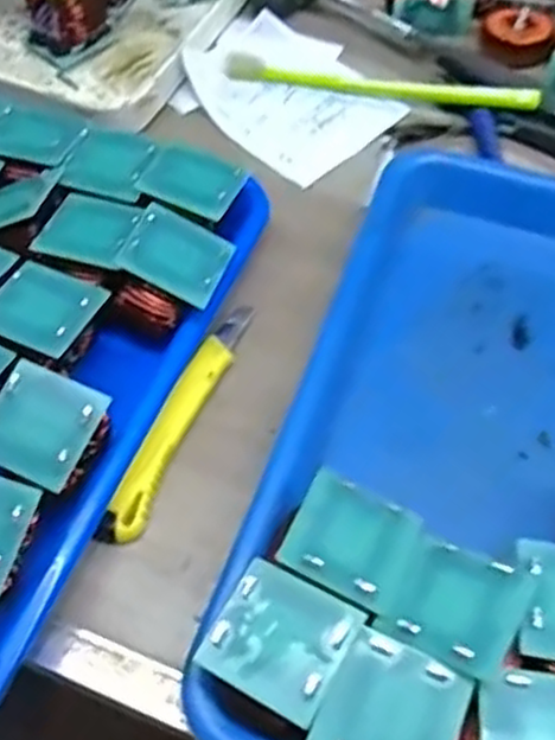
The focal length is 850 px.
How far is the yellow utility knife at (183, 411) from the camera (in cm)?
40.0
